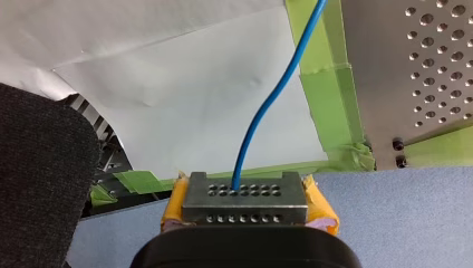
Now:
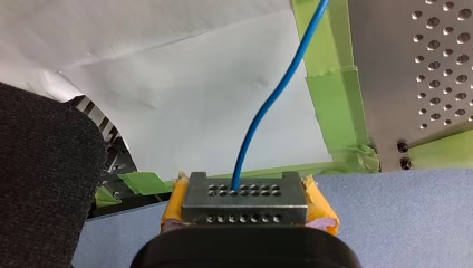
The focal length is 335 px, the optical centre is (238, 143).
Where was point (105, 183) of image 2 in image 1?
[100, 182]
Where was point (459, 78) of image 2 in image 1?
[453, 75]
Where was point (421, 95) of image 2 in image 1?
[415, 93]
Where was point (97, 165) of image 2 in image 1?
[91, 164]
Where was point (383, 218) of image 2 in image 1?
[379, 216]
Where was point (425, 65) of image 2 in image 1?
[420, 62]
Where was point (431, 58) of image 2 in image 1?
[425, 55]
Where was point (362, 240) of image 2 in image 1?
[358, 239]
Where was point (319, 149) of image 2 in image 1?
[314, 147]
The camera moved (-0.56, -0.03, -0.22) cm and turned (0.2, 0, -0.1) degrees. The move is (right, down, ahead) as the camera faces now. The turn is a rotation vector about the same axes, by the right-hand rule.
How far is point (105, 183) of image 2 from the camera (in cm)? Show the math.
Same point in image 1: (100, 182)
Lens distortion: small
Corrected for the turn = (100, 182) rotated by (-0.2, 0, 0.1) degrees = (100, 183)
Shift in x = 100 - 105 = -5 px, too small to triangulate
Estimated depth ~ 51.3 cm
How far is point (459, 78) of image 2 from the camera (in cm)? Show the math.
Same point in image 1: (453, 75)
Lens distortion: small
Corrected for the turn = (453, 75) rotated by (-0.2, 0, 0.1) degrees = (453, 77)
Shift in x = 453 - 459 = -6 px, too small to triangulate
Estimated depth ~ 28.2 cm
